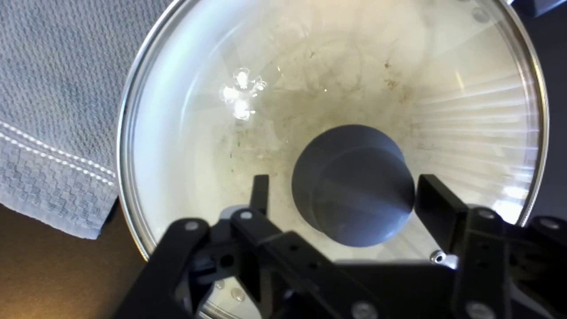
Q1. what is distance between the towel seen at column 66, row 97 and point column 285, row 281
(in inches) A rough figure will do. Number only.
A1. 10

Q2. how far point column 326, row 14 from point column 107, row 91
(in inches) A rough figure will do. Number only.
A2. 7

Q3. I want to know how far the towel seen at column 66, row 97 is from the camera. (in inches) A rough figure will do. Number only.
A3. 10

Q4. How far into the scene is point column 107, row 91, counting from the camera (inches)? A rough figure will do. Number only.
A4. 10

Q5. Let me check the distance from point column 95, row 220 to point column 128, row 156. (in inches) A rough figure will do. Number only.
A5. 4

